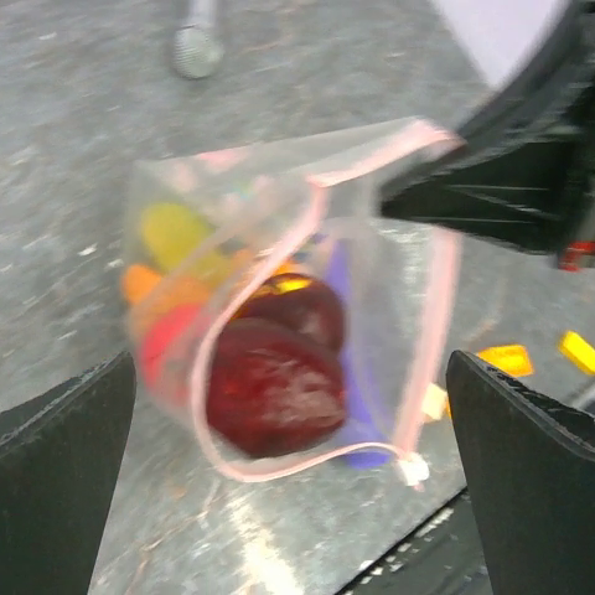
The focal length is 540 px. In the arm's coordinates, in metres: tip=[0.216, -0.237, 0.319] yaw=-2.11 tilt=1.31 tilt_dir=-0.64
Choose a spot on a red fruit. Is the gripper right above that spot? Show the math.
Red fruit: pixel (277, 412)
Spot straight below the gripper: (154, 473)
Offset right in the image ≈ 0.031 m
Offset up in the image ≈ 0.010 m
Image right, in the arm's axes = (cos(yaw), sin(yaw)) = (cos(-2.11), sin(-2.11)) = (-0.513, -0.858)
Image up, in the arm's axes = (-sin(yaw), cos(yaw)) = (0.858, -0.513)
Move = offset right * image right + offset up * image up = 0.031 * (-0.513, -0.858) + 0.010 * (0.858, -0.513) = (-0.007, -0.032) m
Target = tip + move = (0.216, -0.237) + (-0.007, -0.032) = (0.209, -0.269) m
Distance to move = sqrt((-0.007)^2 + (-0.032)^2) = 0.033 m
Lined up (within 0.02 m)? 0.033 >= 0.02, so no
